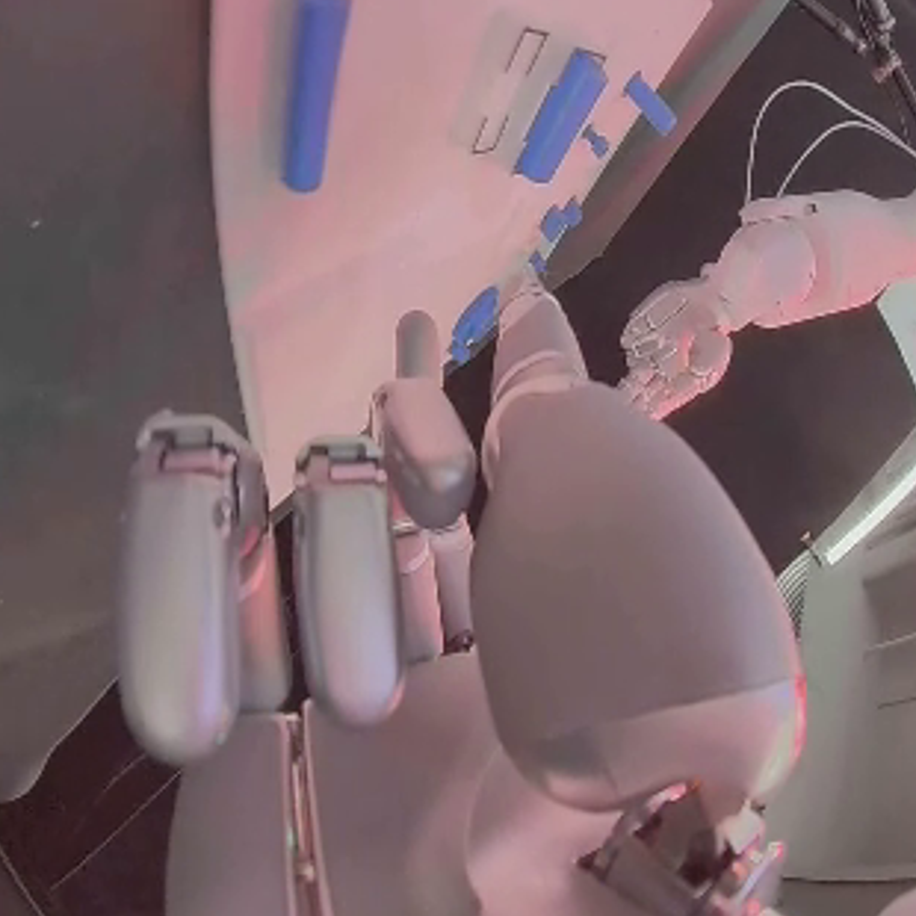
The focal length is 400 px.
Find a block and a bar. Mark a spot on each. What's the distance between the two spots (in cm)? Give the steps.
Block: at (556, 113), depth ≈ 17.3 cm
Bar: at (317, 87), depth ≈ 8.4 cm
Offset in the image plane ≈ 8.8 cm
Depth offset = 17.3 - 8.4 = 8.9 cm
Distance = √(offset in the image plane² + depth offset²) = √(8.8² + 8.9²) = 12.5 cm
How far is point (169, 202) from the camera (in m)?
0.085
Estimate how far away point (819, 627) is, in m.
1.697
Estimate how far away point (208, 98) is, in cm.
7.5
